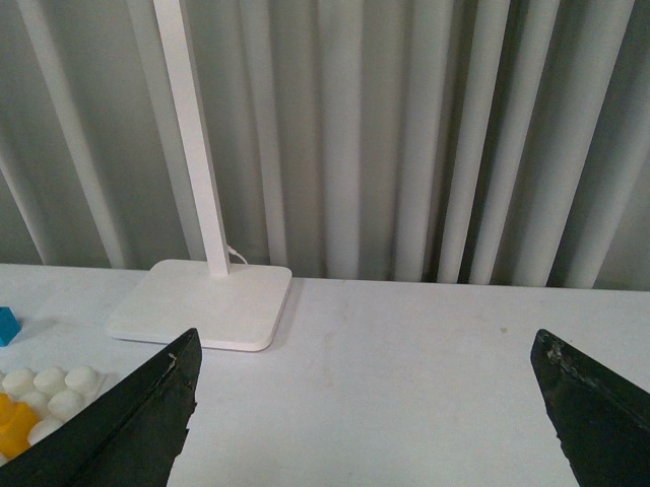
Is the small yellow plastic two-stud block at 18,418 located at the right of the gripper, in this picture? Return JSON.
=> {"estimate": false}
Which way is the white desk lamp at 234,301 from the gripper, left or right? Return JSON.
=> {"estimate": "left"}
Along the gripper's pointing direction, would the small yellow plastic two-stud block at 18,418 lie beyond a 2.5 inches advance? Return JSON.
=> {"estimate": true}
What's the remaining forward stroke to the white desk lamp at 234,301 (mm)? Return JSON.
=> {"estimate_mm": 341}
